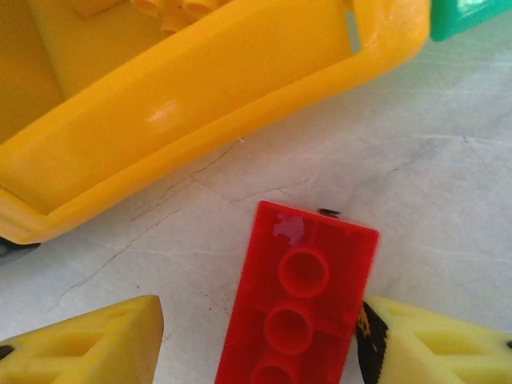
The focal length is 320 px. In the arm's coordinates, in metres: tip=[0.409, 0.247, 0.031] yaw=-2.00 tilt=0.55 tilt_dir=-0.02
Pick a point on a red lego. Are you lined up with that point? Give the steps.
Red lego: pixel (301, 295)
Spot straight below the gripper: (257, 311)
Gap right in the picture ~ 0.014 m
Gap up in the picture ~ 0.008 m
Picture right, in the arm's axes = (cos(yaw), sin(yaw)) = (cos(-2.00), sin(-2.00)) = (-0.416, -0.909)
Picture up, in the arm's axes = (-sin(yaw), cos(yaw)) = (0.909, -0.416)
Move = gap right * picture right + gap up * picture up = 0.014 * (-0.416, -0.909) + 0.008 * (0.909, -0.416) = (0.001, -0.016) m
Target = tip + move = (0.409, 0.247) + (0.001, -0.016) = (0.410, 0.231) m
Length of the move = sqrt(0.001**2 + (-0.016)**2) = 0.016 m
Lined up (within 0.02 m)? 0.016 < 0.02, so yes
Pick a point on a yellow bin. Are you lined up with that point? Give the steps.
Yellow bin: pixel (200, 105)
Spot straight below the gripper: (257, 311)
Gap right in the picture ~ -0.006 m
Gap up in the picture ~ 0.054 m
Picture right, in the arm's axes = (cos(yaw), sin(yaw)) = (cos(-2.00), sin(-2.00)) = (-0.416, -0.909)
Picture up, in the arm's axes = (-sin(yaw), cos(yaw)) = (0.909, -0.416)
Move = gap right * picture right + gap up * picture up = -0.006 * (-0.416, -0.909) + 0.054 * (0.909, -0.416) = (0.052, -0.017) m
Target = tip + move = (0.409, 0.247) + (0.052, -0.017) = (0.461, 0.230) m
Length of the move = sqrt(0.052**2 + (-0.017)**2) = 0.055 m
Lined up (within 0.02 m)? 0.055 >= 0.02, so no
